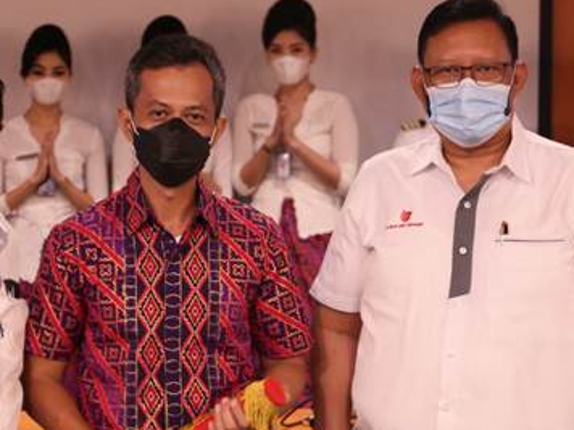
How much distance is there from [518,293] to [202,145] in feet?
1.76

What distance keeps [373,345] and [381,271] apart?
0.12 metres

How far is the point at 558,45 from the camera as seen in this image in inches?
212

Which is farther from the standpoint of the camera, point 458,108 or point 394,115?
point 394,115

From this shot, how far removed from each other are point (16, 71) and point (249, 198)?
49.4 inches

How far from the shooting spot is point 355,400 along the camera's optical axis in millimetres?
2011

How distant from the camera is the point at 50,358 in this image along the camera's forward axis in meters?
1.85

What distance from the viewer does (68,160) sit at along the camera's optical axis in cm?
478

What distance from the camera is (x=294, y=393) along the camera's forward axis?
6.13 ft

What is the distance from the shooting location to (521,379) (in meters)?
1.90

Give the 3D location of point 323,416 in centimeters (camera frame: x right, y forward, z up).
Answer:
(6, 205, -33)

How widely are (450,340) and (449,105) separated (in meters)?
0.37

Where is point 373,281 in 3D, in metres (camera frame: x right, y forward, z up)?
(0.14, 1.98, -0.11)

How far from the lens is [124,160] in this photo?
4.75 meters

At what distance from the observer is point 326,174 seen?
4559 millimetres

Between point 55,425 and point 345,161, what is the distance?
290 cm

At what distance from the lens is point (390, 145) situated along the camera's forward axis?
5.41 meters

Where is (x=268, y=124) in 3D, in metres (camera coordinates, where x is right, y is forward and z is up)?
(-0.07, 4.73, 0.35)

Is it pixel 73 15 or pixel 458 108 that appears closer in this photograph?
pixel 458 108

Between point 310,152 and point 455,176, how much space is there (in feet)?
8.40

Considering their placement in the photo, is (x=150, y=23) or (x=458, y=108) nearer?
(x=458, y=108)
